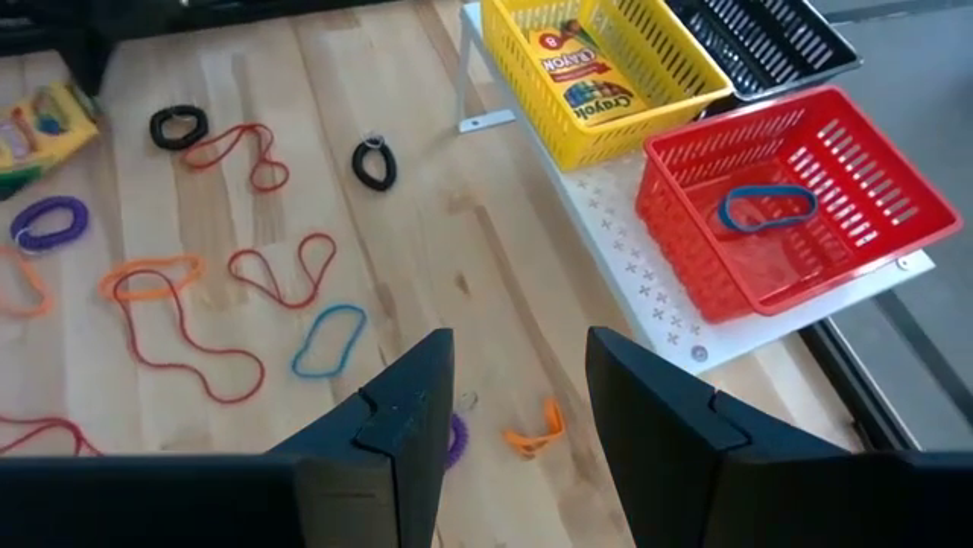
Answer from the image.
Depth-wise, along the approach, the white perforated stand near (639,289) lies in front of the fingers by 17.5 centimeters.
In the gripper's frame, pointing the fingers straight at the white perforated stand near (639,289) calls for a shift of 8.1 centimeters right and 5.7 centimeters down.
